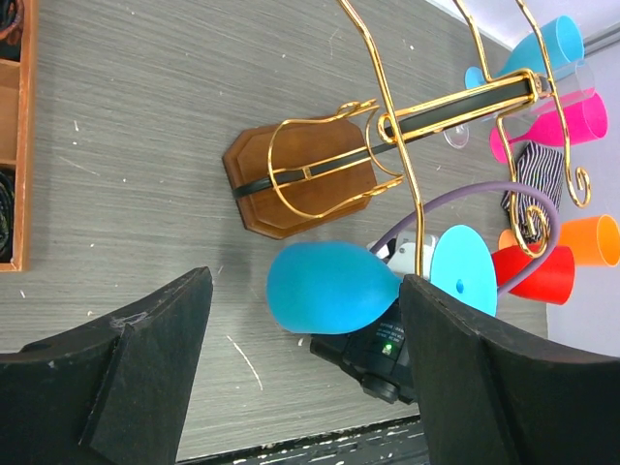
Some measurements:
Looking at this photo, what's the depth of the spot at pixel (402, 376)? It's about 0.32 metres away.
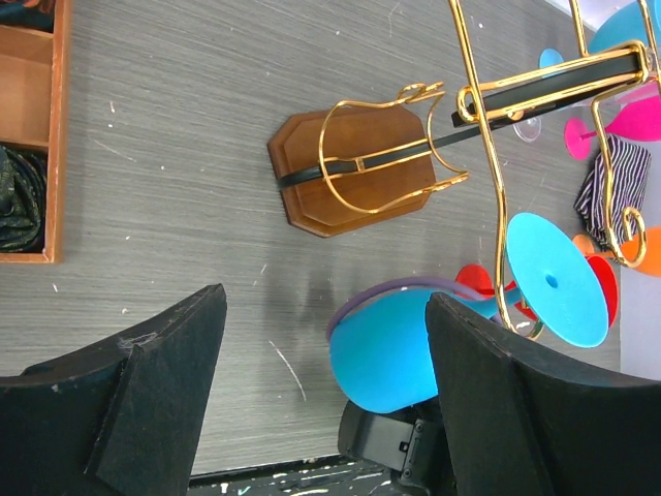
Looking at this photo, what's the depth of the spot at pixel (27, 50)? It's about 0.32 metres away.
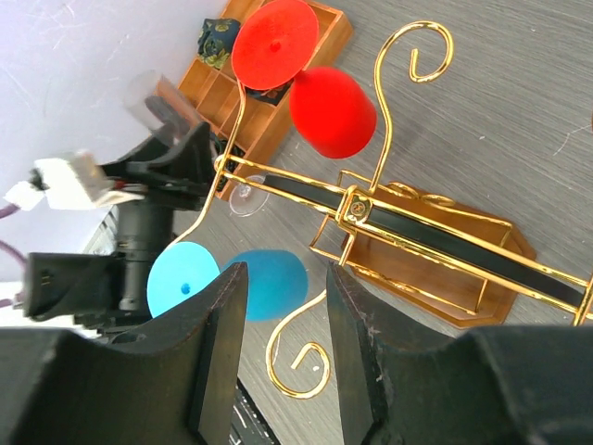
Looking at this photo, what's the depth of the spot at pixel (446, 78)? It's about 0.49 metres away.
